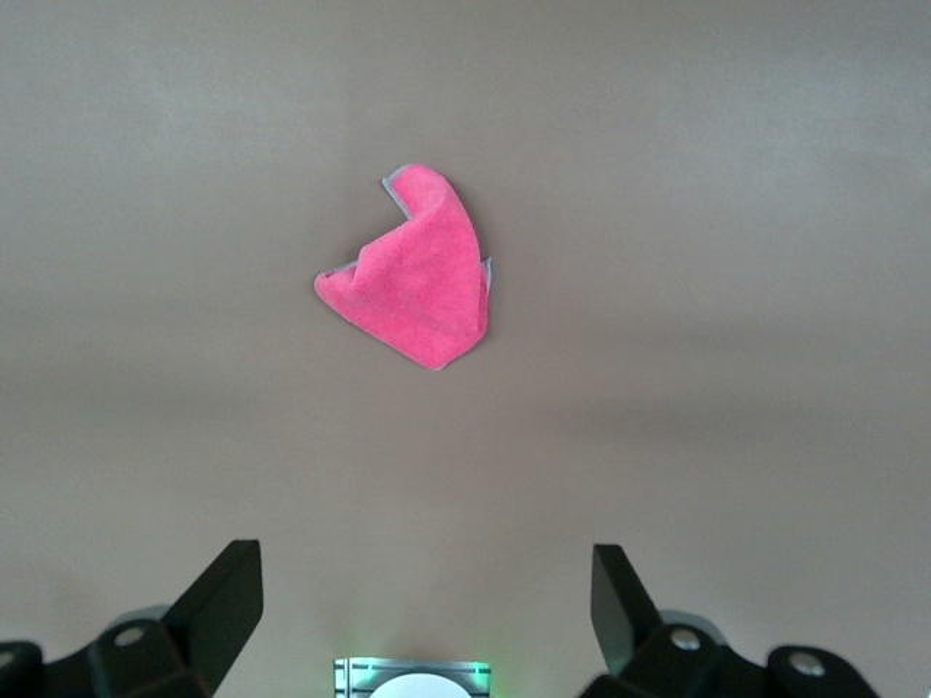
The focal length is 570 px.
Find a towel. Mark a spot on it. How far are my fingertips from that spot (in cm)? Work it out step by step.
Where the fingertips would meet: at (432, 556), depth ≈ 16.4 cm
Towel: at (415, 287), depth ≈ 53.7 cm
Forward = object depth - fingertip depth = 53.7 - 16.4 = 37.3 cm
Right of the fingertips ≈ -4.0 cm
Down from the fingertips ≈ -12.1 cm
Distance = √(forward² + right² + down²) = √(37.3² + (-4.0)² + (-12.1)²) = 39.4 cm
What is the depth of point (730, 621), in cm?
69.3
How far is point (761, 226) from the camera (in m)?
0.559
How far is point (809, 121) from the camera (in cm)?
53.2
